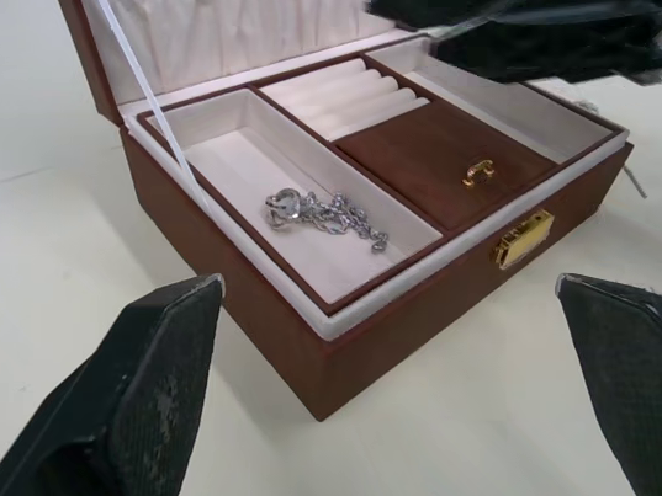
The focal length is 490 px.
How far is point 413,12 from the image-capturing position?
0.724 feet

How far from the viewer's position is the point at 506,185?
0.716ft

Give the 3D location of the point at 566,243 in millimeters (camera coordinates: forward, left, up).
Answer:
(275, -136, 3)

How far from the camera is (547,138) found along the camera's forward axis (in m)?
0.29

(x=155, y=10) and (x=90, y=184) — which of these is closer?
(x=155, y=10)

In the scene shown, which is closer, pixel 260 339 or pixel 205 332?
pixel 205 332

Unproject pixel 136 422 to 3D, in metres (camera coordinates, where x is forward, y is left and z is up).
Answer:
(0.061, 0.024, -0.022)

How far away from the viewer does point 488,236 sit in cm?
20.2

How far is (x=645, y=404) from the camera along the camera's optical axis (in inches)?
2.80

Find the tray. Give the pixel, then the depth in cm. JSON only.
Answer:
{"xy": [440, 159], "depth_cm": 22.8}

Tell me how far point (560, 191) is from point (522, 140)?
8.9 cm

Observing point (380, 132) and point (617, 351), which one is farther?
point (380, 132)

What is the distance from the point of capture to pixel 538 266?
0.859ft

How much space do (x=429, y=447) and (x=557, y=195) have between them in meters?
0.13

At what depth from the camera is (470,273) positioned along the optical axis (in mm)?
207

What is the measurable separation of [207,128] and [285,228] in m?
0.09

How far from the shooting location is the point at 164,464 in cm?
7.0

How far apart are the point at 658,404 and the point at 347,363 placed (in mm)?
116
